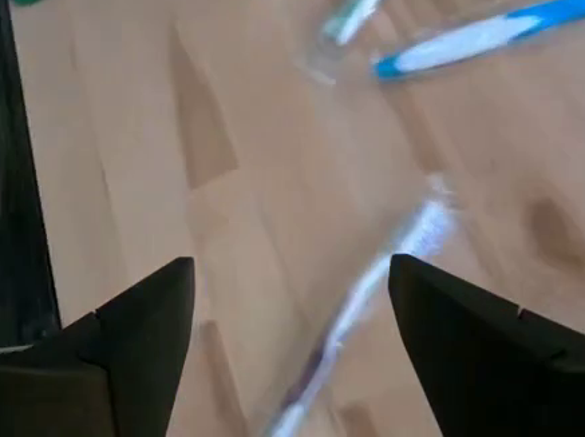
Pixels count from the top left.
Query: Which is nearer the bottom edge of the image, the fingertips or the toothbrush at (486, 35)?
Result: The fingertips are nearer the bottom of the image than the toothbrush at (486, 35).
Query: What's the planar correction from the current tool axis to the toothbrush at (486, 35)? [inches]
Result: In the gripper's frame, pointing the fingers straight at the toothbrush at (486, 35) calls for a shift of 3.6 inches to the right and 2.2 inches up.
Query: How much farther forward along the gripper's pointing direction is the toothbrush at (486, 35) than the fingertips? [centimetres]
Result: Only counting the approach direction, the toothbrush at (486, 35) is forward of the fingertip plane by 11.4 centimetres.
